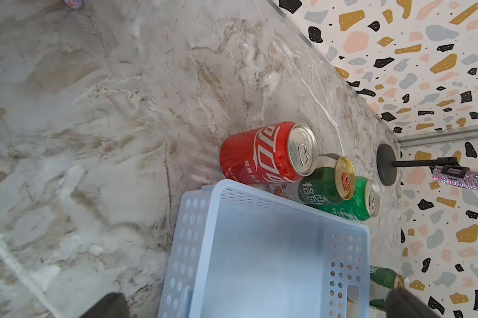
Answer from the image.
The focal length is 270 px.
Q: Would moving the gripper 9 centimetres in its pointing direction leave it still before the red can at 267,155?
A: Yes.
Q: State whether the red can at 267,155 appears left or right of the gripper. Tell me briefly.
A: For the red can at 267,155, it's right.
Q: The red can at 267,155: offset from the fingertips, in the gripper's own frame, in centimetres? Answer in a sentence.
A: It's 1.2 centimetres to the right, 4.6 centimetres down and 19.6 centimetres forward in the gripper's frame.
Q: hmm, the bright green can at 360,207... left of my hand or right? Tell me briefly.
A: Easy: right.
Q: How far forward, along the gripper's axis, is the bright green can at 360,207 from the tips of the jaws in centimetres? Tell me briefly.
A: That'd be 25.1 centimetres.
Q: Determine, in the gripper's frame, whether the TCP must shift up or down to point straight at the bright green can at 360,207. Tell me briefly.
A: Move the gripper down.
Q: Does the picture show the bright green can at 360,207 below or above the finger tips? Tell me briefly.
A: In the picture, the bright green can at 360,207 is above the finger tips.
